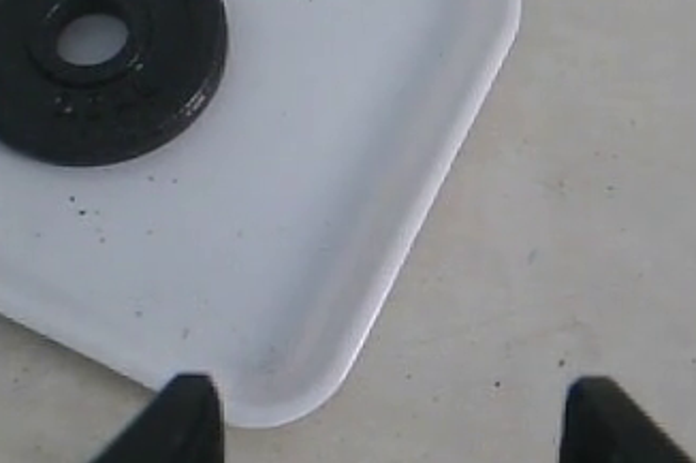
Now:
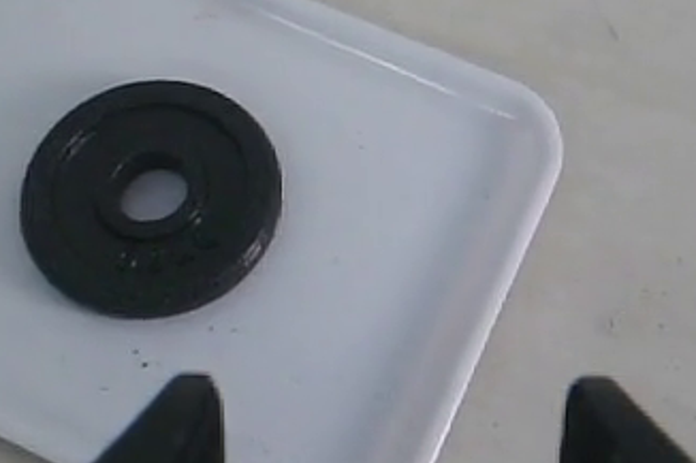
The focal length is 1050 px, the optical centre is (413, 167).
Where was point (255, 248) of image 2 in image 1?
[198, 98]
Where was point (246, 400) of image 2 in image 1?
[186, 253]
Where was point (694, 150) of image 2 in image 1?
[655, 12]
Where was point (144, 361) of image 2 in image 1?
[81, 209]
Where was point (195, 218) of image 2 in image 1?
[135, 65]
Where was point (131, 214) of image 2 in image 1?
[67, 58]
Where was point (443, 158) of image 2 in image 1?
[396, 12]
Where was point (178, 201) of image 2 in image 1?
[117, 46]
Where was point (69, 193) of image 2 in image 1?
[0, 32]
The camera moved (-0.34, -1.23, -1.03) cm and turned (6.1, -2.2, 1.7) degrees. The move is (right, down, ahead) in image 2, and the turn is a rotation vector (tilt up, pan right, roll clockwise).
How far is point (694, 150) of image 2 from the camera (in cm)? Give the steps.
Match in image 1: (655, 12)
Lens distortion: small
Without the rotation = (655, 12) rotated by (-6.1, 2.2, -1.7) degrees = (692, 116)
Parallax in y = 116 - 150 = -34 px
Pixels from centre = 116 - 167 = -51 px
Depth = (focal length * move down - pixels from centre * move ahead) / parallax = (1050 * (-1.23) - (-51) * (-1.03)) / (-34) = (-1291.5 - 52.53) / (-34) = -1344.03 / (-34) = 39.5 cm
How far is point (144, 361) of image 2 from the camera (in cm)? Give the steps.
Match in image 1: (81, 209)
Lens distortion: small
Without the rotation = (81, 209) rotated by (-6.1, 2.2, -1.7) degrees = (125, 330)
Parallax in y = 330 - 361 = -31 px
Pixels from centre = 330 - 167 = 163 px
Depth = (focal length * move down - pixels from centre * move ahead) / parallax = (1050 * (-1.23) - 163 * (-1.03)) / (-31) = (-1291.5 - (-167.89)) / (-31) = -1123.61 / (-31) = 36.2 cm
